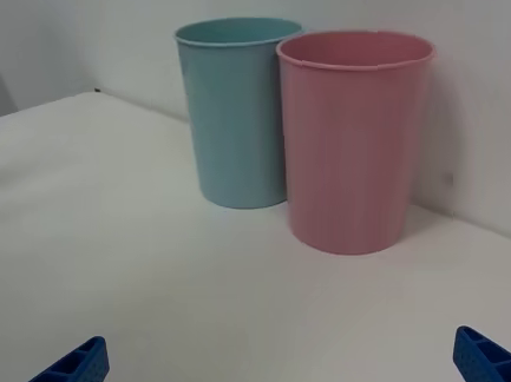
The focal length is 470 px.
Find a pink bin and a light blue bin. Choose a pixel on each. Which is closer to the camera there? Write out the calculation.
Pink bin: at (351, 120), depth ≈ 45.2 cm
Light blue bin: at (230, 78), depth ≈ 53.4 cm
Compare the depths: 45.2 < 53.4
Closer: pink bin
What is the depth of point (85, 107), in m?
1.00
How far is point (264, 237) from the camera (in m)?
0.58
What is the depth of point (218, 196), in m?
0.64
